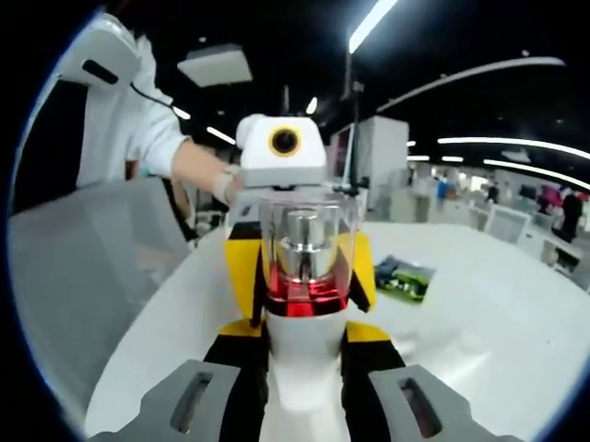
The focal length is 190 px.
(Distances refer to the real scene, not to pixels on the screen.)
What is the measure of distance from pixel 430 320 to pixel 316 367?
0.724ft

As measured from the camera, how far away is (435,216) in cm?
242.7

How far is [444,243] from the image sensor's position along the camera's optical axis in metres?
0.524

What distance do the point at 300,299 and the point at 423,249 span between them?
0.523 m

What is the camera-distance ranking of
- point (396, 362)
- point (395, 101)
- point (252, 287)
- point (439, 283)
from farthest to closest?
point (395, 101)
point (439, 283)
point (252, 287)
point (396, 362)

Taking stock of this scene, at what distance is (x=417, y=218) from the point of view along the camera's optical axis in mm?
3225

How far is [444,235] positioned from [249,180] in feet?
2.413

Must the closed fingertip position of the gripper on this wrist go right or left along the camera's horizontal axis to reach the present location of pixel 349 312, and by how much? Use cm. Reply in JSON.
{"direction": "right", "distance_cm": 4.7}

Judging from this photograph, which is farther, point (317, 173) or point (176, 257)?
point (176, 257)

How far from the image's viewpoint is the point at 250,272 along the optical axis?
108 millimetres

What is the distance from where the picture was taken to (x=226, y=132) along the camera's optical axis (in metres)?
3.844

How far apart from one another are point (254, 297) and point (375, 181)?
178.50 inches

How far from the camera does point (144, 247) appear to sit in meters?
0.268

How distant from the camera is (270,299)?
7.6 cm

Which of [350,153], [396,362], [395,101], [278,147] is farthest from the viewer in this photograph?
[395,101]

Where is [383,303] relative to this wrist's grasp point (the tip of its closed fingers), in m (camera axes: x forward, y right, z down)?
(0.131, 0.103, 0.056)

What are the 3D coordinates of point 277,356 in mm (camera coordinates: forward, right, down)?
(83, -15, 66)

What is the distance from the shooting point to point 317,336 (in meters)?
0.076

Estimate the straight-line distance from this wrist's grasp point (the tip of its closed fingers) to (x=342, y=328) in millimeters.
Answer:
45

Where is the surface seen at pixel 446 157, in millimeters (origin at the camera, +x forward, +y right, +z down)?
(3541, 3330, -1707)

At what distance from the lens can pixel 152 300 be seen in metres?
0.211

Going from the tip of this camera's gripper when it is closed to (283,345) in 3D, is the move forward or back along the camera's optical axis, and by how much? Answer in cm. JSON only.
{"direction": "back", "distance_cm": 4.9}

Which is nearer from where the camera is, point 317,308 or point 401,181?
point 317,308

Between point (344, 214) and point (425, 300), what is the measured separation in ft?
0.932

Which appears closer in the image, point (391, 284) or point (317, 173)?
point (317, 173)

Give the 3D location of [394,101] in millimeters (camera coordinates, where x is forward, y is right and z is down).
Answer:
(3159, 1830, -2668)

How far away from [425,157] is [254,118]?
5.119 metres
